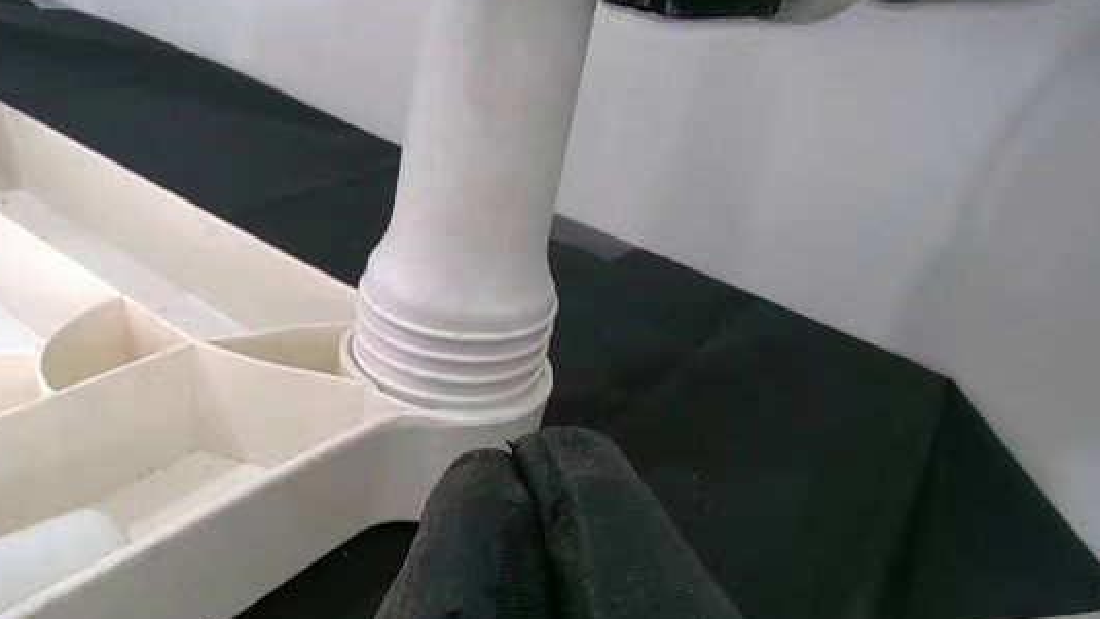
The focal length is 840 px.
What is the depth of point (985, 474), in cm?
32.9
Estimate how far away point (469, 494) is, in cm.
8.0
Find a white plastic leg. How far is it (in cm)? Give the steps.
Pixel: (455, 311)
Edge pixels: (403, 163), (558, 186)
Apparent span = sqrt((558 - 403)**2 + (186 - 163)**2) = 157 px
Actual span ~ 3.5 cm
Depth = focal length * actual span / apparent span = 840 * 3.5 / 157 = 18.7 cm
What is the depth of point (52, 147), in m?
0.317
